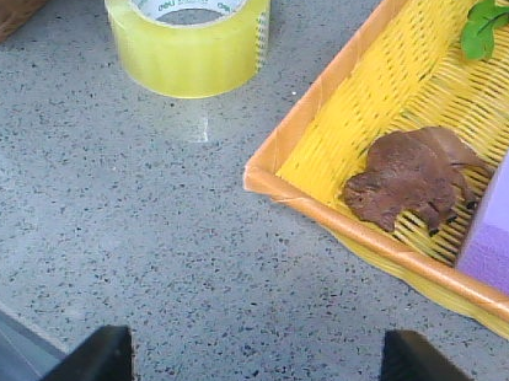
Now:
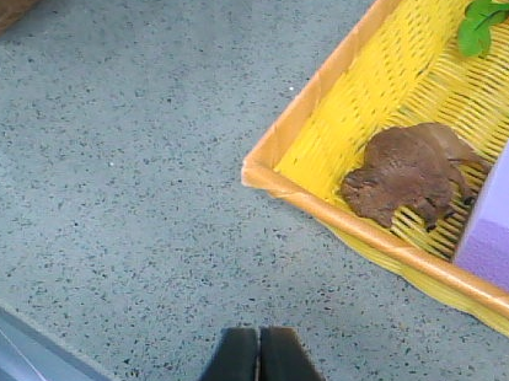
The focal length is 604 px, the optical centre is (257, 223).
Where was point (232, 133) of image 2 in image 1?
[235, 137]
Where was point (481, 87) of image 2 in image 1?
[484, 91]
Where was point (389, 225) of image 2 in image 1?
[391, 229]
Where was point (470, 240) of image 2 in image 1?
[473, 244]
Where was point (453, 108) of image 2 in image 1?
[456, 112]
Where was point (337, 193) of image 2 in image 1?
[339, 197]
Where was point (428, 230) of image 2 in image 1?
[431, 234]
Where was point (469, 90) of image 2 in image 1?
[472, 94]
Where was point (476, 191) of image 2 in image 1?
[479, 195]
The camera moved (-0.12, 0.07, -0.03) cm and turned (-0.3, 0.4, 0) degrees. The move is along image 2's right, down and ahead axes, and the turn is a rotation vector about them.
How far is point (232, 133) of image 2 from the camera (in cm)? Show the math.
In image 1: (235, 137)
Lens distortion: small
Corrected for the turn = (235, 137) rotated by (0.3, -0.4, 0) degrees = (231, 134)
Shift in x = 231 − 232 = -1 px, too small to triangulate
Depth ≈ 39.4 cm
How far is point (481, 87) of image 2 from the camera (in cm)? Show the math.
In image 1: (484, 91)
Lens distortion: small
Corrected for the turn = (484, 91) rotated by (0.3, -0.4, 0) degrees = (479, 88)
Shift in x = 479 − 481 = -2 px, too small to triangulate
Depth ≈ 40.8 cm
